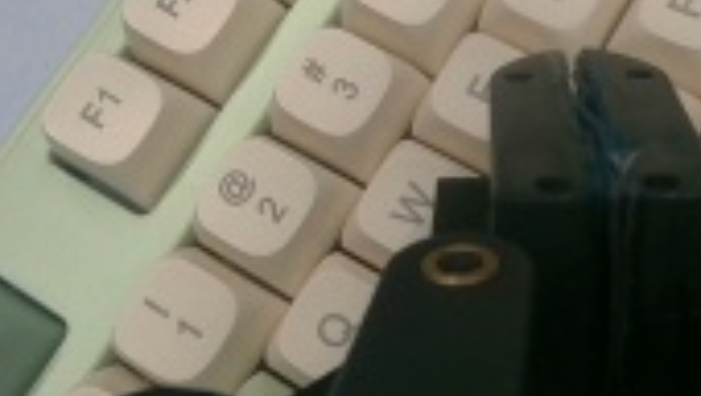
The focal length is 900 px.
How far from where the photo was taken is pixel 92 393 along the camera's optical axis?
0.401 ft

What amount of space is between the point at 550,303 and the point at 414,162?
44mm

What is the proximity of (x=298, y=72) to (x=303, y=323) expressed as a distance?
0.035m

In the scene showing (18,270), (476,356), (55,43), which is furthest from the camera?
(55,43)

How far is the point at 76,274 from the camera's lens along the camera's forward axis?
0.452ft

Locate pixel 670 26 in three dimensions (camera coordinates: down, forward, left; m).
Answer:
(-0.023, 0.116, -0.043)

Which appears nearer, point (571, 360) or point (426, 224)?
point (571, 360)

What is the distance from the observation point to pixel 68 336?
135 millimetres

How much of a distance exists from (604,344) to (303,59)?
0.209 feet

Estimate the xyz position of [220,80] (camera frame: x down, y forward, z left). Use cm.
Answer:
(-1.7, 13.7, 1.8)

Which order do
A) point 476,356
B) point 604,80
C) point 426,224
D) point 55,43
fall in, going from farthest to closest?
1. point 55,43
2. point 426,224
3. point 604,80
4. point 476,356

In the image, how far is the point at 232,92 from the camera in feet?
0.455

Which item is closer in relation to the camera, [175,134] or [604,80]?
[604,80]

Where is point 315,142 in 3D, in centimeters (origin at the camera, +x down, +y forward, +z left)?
(-0.8, 12.6, 0.4)

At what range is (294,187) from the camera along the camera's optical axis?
0.124m

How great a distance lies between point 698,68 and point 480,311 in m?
0.063

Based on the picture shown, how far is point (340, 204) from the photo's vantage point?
0.411 feet

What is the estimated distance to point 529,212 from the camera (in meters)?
0.080

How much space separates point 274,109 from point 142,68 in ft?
0.084

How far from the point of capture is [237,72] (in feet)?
0.453

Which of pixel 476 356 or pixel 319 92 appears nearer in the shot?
pixel 476 356

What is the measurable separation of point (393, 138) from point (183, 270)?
3.3 cm

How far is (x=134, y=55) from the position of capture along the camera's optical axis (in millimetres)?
142
